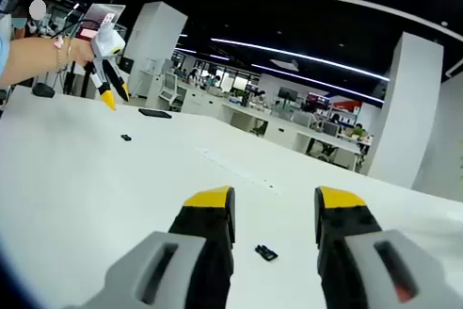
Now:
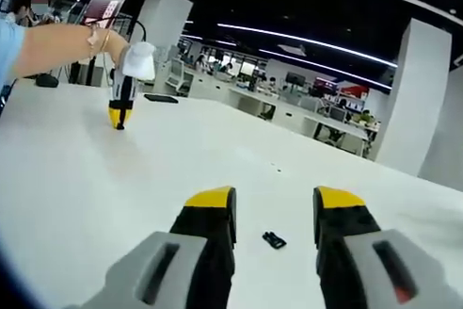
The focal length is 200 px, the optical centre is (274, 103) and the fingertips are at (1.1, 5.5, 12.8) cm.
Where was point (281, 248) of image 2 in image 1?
[273, 260]
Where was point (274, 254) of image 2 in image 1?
[267, 266]
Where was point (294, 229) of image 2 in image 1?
[287, 241]
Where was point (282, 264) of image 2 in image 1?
[275, 274]
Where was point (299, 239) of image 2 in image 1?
[292, 251]
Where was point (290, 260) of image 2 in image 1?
[283, 271]
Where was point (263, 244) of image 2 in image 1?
[255, 256]
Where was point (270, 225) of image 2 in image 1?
[262, 239]
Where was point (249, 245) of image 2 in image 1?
[244, 255]
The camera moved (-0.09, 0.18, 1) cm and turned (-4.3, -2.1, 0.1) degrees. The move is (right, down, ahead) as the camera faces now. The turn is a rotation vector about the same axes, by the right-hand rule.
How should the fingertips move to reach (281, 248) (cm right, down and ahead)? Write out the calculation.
Match in image 1: (273, 260)
Lens distortion: too large to triangulate
Estimated depth ≈ 22.1 cm
Right of the camera ≈ 1.0 cm
Down from the camera ≈ 19.7 cm
Offset = (right, down, depth) − fingertips = (1.0, 19.7, 22.1) − (1.1, 5.5, 12.8) = (-0.1, 14.2, 9.3) cm
If I closed now, would that point be between the fingertips? no
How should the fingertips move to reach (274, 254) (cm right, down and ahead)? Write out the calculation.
Match in image 1: (267, 266)
Lens distortion: too large to triangulate
Estimated depth ≈ 20.5 cm
Right of the camera ≈ 0.0 cm
Down from the camera ≈ 19.5 cm
Offset = (right, down, depth) − fingertips = (0.0, 19.5, 20.5) − (1.1, 5.5, 12.8) = (-1.1, 14.0, 7.7) cm
If I closed now, would that point be between the fingertips? no
